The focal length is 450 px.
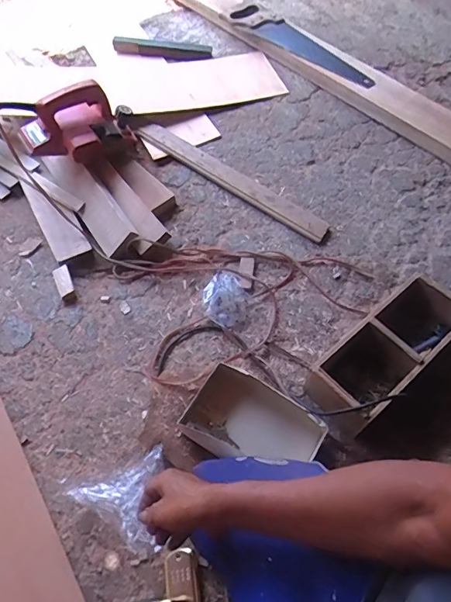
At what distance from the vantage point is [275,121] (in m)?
1.202

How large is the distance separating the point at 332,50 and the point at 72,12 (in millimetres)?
848

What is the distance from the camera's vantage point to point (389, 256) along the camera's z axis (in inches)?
39.07

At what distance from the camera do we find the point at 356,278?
94.9 cm

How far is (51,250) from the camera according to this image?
3.157 ft

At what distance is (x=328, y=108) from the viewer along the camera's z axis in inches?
48.14

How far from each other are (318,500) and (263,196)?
0.745 metres

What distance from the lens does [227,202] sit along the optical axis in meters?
1.063

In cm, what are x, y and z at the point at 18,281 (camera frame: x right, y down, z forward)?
(-43.8, -4.0, 95.0)

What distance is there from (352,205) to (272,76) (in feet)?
1.613

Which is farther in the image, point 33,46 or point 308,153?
point 33,46

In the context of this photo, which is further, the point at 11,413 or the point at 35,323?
the point at 35,323

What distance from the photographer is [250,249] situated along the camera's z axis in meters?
0.977

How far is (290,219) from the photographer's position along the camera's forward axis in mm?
1004

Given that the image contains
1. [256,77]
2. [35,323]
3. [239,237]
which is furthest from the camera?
[256,77]

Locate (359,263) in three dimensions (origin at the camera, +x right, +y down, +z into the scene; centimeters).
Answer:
(29.1, -8.1, 97.0)

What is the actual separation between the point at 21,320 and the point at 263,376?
19.61 inches

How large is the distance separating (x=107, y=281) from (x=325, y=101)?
0.782 meters

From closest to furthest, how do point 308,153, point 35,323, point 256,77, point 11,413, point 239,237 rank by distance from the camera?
point 11,413 → point 35,323 → point 239,237 → point 308,153 → point 256,77

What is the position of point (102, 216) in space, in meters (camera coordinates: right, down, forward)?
(-0.267, -0.185, 0.974)

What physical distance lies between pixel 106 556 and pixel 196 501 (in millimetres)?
307

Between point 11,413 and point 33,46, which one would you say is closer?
point 11,413

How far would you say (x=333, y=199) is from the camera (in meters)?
1.056
